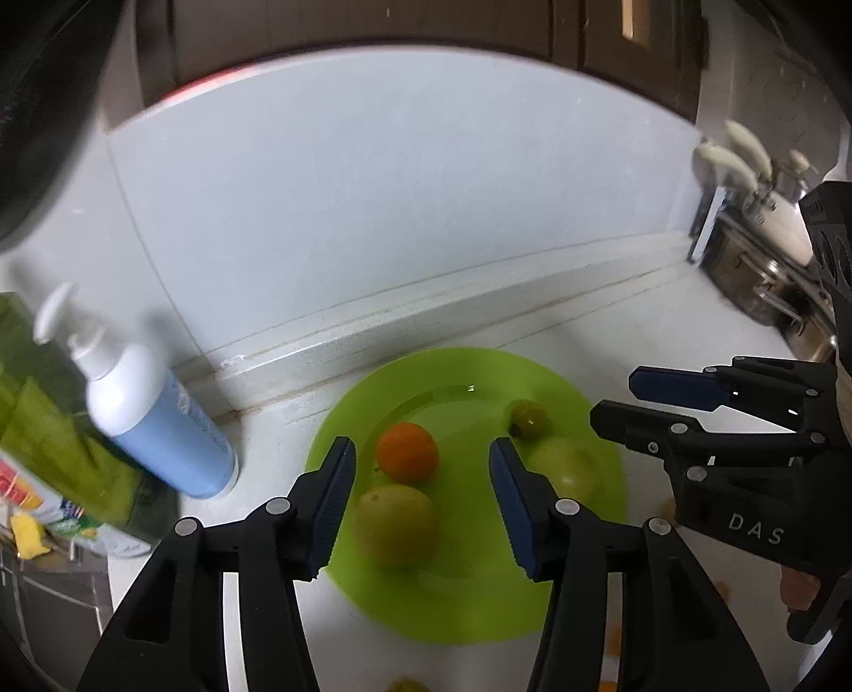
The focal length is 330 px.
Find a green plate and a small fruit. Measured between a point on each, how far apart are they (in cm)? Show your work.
Green plate: at (472, 594), depth: about 15.6 cm
Small fruit: at (406, 450), depth: about 19.1 cm
Gap in the image plane: about 9.3 cm
Depth gap = 19.1 - 15.6 = 3.5 cm
Total distance = sqrt(gap in the image plane^2 + depth gap^2) = sqrt(9.3^2 + 3.5^2) = 9.9 cm
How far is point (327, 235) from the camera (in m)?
0.205
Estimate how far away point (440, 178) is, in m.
0.208
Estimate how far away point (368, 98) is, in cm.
14.8
